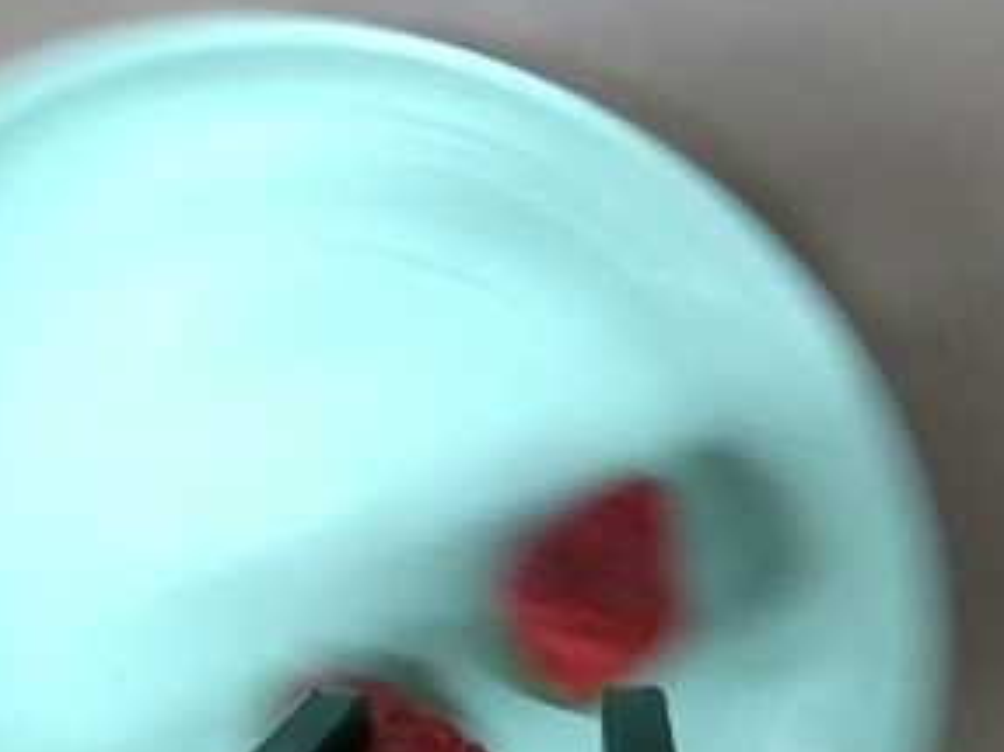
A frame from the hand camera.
Prompt: Quick check: is the strawberry seen at (589, 592) more than 5 cm wide?
Response: no

Prompt: Left or right: which way does the strawberry seen at (589, 592) travel to reach the plate seen at (162, 389) in this shot?
Response: left

Prompt: Vertically in the image, from the plate seen at (162, 389) to the strawberry seen at (589, 592): up or down?
Response: down

